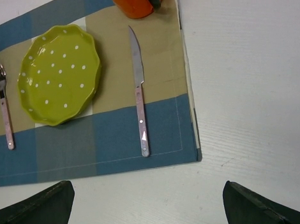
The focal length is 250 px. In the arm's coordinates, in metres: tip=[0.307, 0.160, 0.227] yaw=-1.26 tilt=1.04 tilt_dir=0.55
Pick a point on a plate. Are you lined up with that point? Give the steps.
Plate: pixel (59, 74)
Where the gripper would land if lowered straight down: (209, 184)
Offset right in the picture ≈ -0.272 m
Offset up in the picture ≈ 0.211 m
Picture right, in the arm's axes = (cos(yaw), sin(yaw)) = (cos(-1.26), sin(-1.26)) = (0.306, -0.952)
Picture up, in the arm's axes = (-sin(yaw), cos(yaw)) = (0.952, 0.306)
Move = offset right × picture right + offset up × picture up = -0.272 × (0.306, -0.952) + 0.211 × (0.952, 0.306) = (0.118, 0.324) m
New position = tip + move = (0.307, 0.160) + (0.118, 0.324) = (0.425, 0.484) m
Distance to move = √(0.118² + 0.324²) = 0.345 m
Lined up (within 0.02 m)? 0.345 ≥ 0.02, so no
